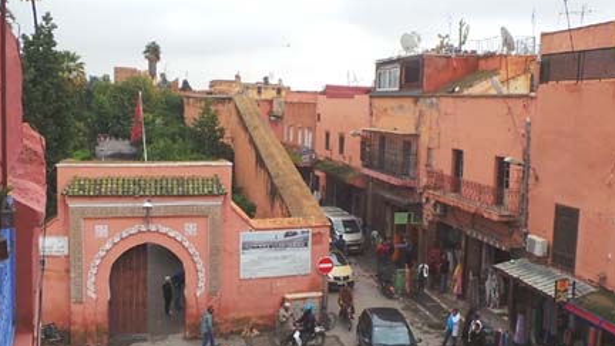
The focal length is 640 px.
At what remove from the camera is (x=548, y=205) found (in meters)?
17.3

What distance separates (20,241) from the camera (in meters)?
7.07

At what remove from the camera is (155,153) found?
32.8 meters

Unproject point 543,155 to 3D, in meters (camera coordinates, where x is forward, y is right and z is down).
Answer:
(17.46, 6.50, -0.47)

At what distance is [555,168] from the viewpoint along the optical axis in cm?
1692

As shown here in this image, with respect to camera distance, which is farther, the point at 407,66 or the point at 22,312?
the point at 407,66

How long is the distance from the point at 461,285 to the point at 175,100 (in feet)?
107

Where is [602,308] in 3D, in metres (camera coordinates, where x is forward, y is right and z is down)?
(14.13, 6.58, 3.01)

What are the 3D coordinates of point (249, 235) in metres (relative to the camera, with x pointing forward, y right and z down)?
(18.74, -1.68, 1.83)

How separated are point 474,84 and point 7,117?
21029 millimetres

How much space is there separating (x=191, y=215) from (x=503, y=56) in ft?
52.1

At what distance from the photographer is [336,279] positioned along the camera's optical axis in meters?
22.7

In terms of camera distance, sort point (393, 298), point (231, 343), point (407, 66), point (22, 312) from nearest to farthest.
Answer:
point (22, 312) < point (231, 343) < point (393, 298) < point (407, 66)

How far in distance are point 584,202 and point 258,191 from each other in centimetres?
1370

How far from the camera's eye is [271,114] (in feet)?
151

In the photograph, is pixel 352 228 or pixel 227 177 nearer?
pixel 227 177

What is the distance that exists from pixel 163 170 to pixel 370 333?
7.46 meters

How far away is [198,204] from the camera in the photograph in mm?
18083

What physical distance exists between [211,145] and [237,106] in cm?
267

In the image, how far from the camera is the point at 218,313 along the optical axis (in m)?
18.7

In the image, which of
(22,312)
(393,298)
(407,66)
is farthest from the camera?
(407,66)

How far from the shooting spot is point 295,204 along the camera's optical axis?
68.9 feet
